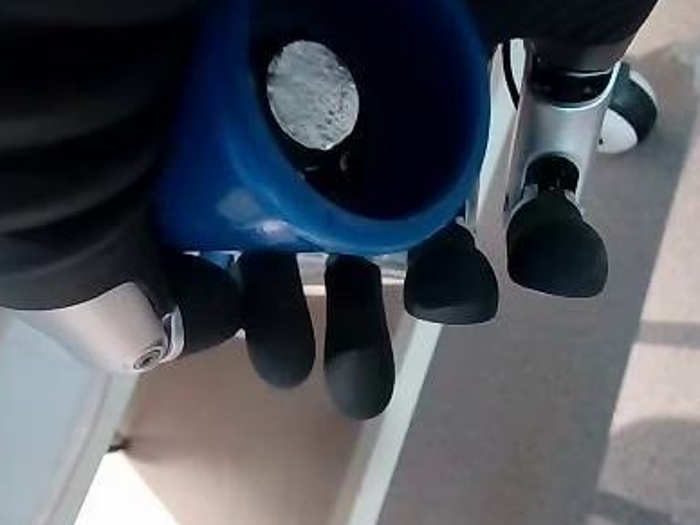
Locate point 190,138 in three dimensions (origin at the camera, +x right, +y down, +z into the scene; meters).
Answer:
(-0.018, -0.014, 0.069)

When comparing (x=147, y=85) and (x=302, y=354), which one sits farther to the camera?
(x=302, y=354)

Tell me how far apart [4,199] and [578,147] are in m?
0.112

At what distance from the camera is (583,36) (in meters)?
0.094

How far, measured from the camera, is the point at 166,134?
0.234ft

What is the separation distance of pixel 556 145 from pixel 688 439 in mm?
468

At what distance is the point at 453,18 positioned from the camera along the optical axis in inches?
3.02

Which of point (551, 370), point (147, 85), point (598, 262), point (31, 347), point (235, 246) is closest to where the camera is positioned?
point (147, 85)

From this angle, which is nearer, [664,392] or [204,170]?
[204,170]

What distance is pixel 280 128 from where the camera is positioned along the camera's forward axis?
80mm

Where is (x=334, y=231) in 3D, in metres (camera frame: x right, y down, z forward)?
(-0.002, -0.004, 0.071)

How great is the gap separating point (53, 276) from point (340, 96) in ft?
0.150

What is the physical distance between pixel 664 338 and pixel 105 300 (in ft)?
1.859

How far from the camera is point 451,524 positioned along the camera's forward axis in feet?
1.969

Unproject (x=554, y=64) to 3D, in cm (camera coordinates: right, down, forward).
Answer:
(4.1, -3.9, 11.9)

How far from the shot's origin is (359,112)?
0.086 m

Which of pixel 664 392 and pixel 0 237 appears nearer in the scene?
pixel 0 237

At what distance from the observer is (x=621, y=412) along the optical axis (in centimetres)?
53.1

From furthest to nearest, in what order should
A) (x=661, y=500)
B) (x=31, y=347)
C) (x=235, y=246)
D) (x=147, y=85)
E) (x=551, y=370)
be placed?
(x=551, y=370)
(x=661, y=500)
(x=31, y=347)
(x=235, y=246)
(x=147, y=85)

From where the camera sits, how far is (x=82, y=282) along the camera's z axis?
80mm

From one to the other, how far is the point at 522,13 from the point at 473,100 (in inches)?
0.79

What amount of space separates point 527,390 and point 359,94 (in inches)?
22.96

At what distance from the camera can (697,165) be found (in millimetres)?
592
